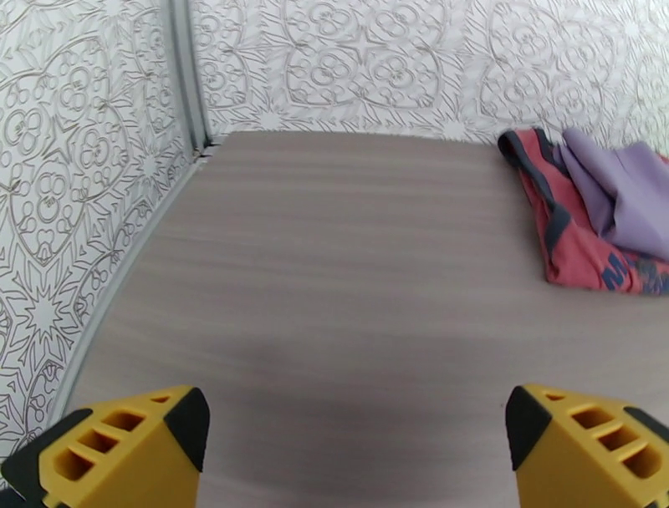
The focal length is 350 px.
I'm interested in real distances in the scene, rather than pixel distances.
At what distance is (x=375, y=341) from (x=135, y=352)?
16.6 cm

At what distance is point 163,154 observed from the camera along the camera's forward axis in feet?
1.240

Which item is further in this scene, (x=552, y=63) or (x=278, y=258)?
(x=552, y=63)

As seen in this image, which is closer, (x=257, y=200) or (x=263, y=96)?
(x=257, y=200)

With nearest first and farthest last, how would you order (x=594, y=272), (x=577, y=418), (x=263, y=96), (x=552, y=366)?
(x=577, y=418), (x=552, y=366), (x=594, y=272), (x=263, y=96)

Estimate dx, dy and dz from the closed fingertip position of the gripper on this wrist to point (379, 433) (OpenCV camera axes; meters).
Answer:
(0.016, 0.054, 0.082)

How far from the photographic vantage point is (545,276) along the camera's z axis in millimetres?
256

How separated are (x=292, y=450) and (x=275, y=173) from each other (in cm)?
27.4

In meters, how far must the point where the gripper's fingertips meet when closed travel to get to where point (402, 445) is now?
0.100

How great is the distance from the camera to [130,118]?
12.25 inches

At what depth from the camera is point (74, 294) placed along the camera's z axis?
0.242m

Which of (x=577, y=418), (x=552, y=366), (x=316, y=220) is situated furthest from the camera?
(x=316, y=220)

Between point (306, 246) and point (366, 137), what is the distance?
0.675 ft

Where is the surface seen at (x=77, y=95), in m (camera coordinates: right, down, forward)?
(-0.251, -0.142, 0.224)

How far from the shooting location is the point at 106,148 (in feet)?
0.930

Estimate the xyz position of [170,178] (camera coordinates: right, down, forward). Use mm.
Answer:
(-217, -85, 388)

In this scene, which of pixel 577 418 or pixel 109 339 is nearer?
pixel 577 418

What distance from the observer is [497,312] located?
0.231 m

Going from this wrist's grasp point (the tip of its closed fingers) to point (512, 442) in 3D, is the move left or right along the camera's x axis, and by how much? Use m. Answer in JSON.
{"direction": "right", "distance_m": 0.048}

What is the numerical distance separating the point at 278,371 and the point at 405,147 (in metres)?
0.306

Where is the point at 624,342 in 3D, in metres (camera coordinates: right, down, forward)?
(0.223, 0.076, 0.201)

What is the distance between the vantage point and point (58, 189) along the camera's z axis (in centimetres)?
22.5

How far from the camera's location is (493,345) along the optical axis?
211mm

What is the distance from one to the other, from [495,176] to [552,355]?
0.227 meters

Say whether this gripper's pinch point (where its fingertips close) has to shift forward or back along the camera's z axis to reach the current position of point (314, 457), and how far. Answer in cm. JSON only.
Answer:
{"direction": "forward", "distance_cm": 7.1}

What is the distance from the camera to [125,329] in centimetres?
21.3

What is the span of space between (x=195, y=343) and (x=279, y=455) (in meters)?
0.094
